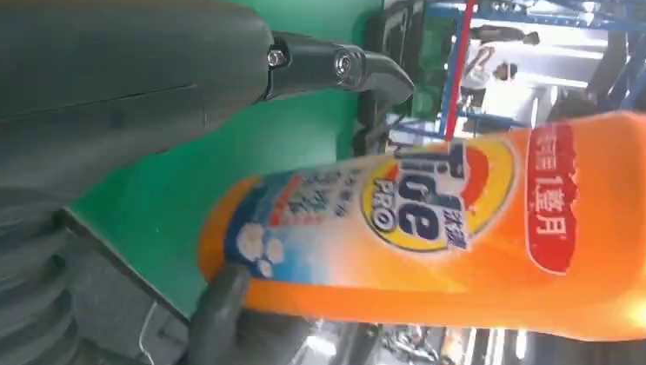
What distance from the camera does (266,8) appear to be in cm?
44.8

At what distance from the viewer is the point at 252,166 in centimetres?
51.4

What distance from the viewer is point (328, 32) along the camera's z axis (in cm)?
64.1

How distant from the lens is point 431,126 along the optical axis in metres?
2.900

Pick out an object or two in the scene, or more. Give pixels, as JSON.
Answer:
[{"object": "bottle", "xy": [476, 227]}]
